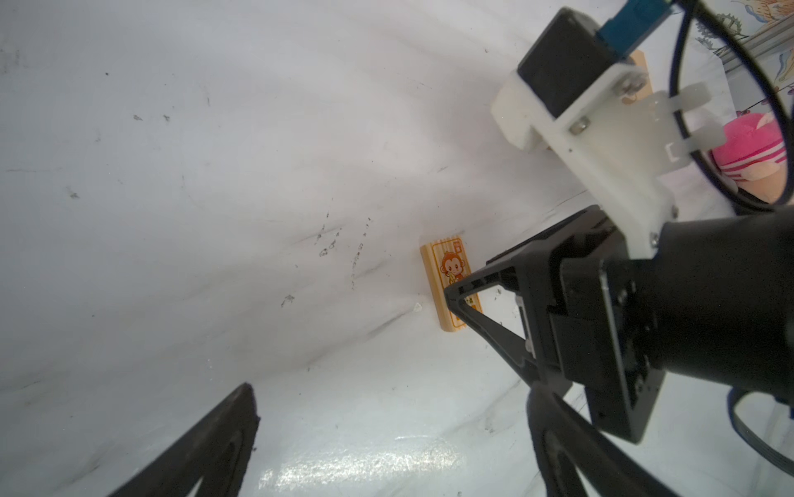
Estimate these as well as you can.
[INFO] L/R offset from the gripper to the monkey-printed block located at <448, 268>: 41 millimeters right
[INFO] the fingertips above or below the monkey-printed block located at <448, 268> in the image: below
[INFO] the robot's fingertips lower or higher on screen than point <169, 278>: lower
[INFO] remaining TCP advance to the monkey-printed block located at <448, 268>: 107 millimeters
